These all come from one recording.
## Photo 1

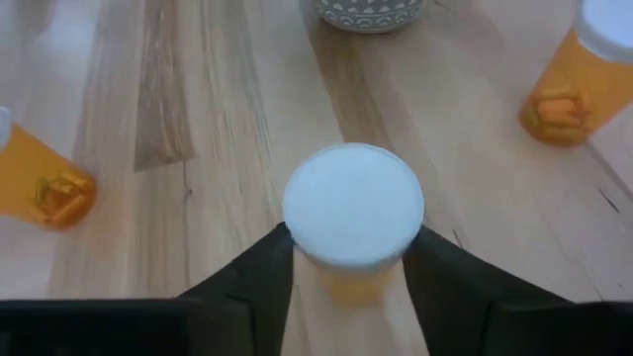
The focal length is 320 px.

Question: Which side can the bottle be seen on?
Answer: right

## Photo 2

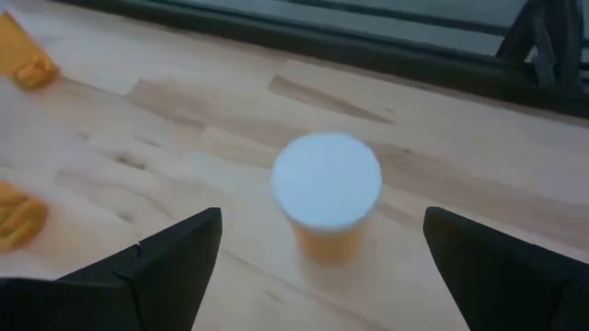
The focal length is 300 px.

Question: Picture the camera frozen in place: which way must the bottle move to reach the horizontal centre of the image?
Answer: right

